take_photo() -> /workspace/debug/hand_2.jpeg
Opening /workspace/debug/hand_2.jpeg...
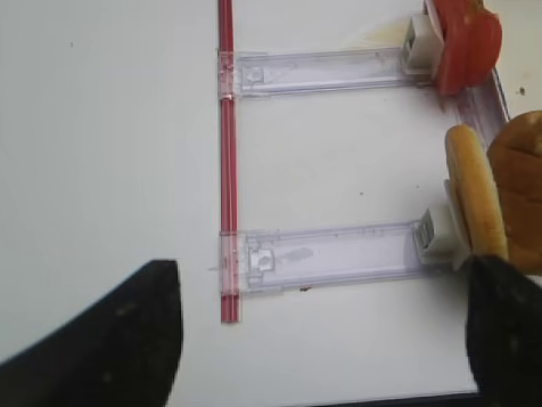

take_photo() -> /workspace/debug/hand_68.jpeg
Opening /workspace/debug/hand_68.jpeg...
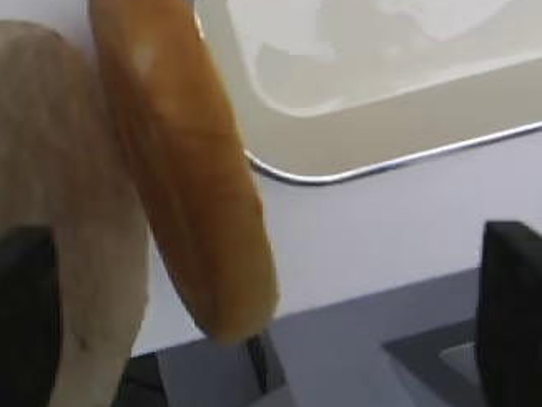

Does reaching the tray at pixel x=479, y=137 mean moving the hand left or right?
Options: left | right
right
